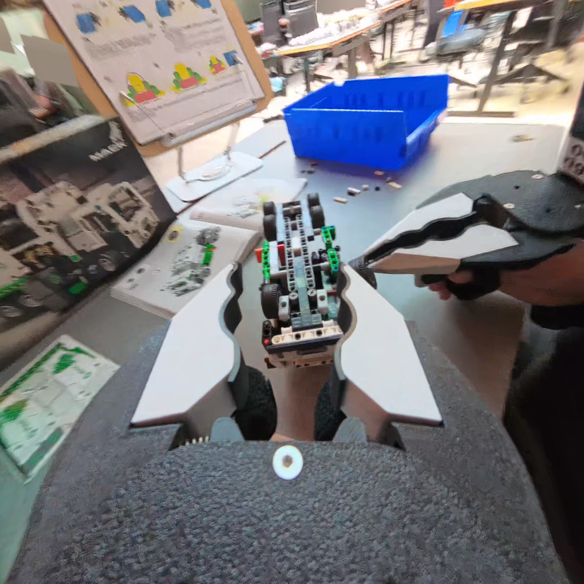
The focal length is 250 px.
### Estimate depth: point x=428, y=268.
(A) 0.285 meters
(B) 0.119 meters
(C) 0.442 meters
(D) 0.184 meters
(D) 0.184 meters

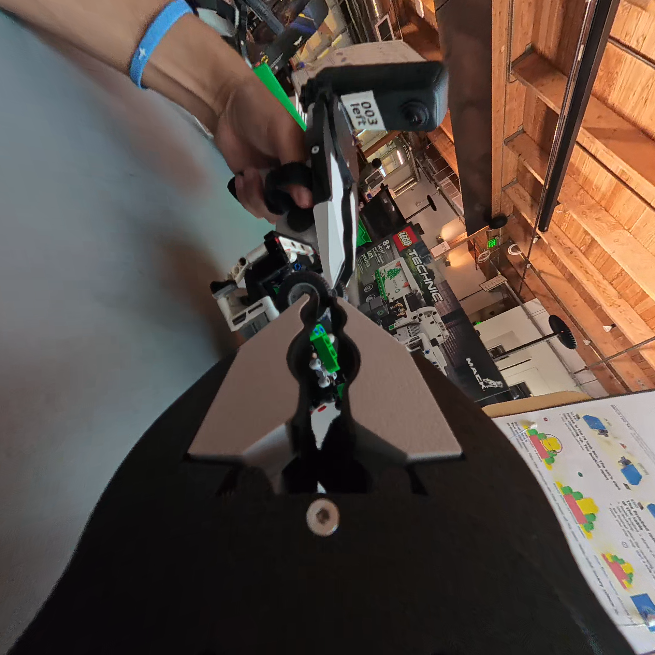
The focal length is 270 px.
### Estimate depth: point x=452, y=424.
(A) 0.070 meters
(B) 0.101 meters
(A) 0.070 meters

